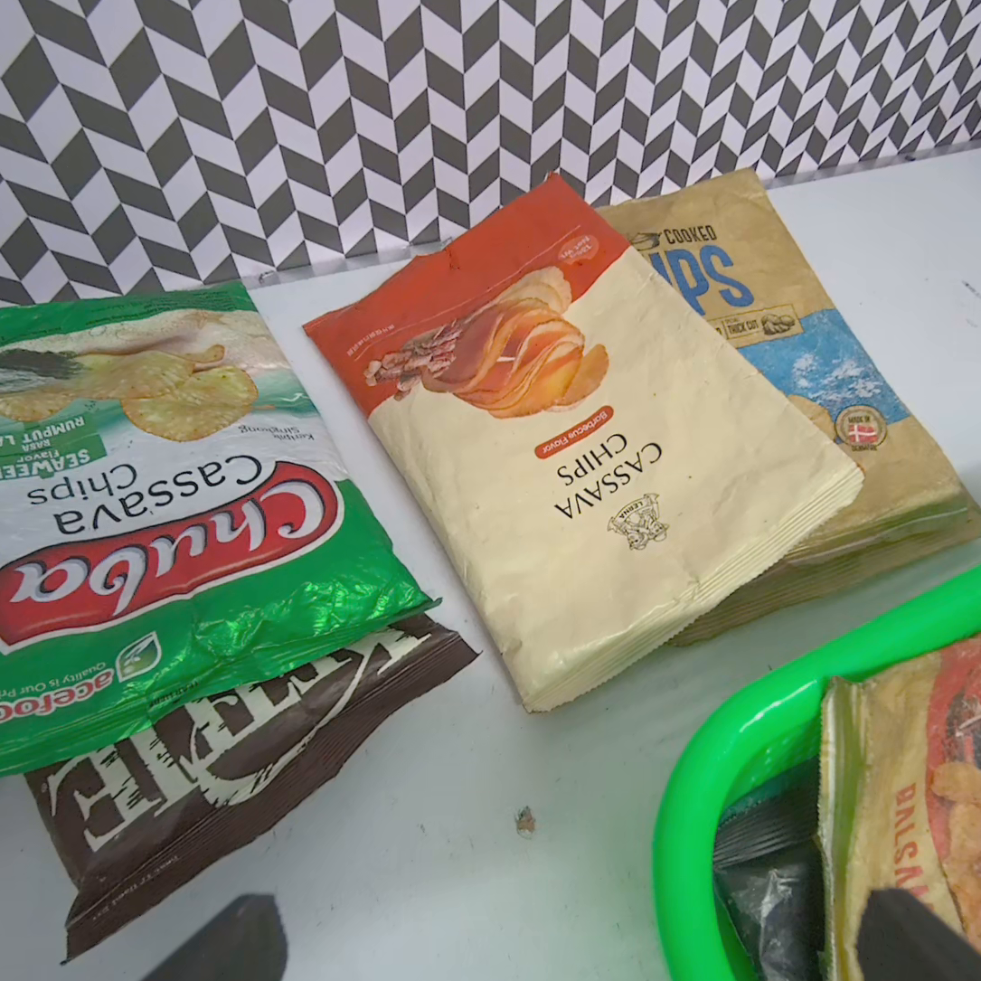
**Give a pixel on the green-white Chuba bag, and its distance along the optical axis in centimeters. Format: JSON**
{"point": [131, 534], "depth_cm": 27}

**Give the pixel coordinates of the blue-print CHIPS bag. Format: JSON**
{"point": [834, 377]}

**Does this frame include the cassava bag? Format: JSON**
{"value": true}

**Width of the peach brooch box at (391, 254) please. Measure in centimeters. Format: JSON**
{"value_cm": null}

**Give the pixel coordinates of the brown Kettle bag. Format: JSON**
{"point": [225, 778]}

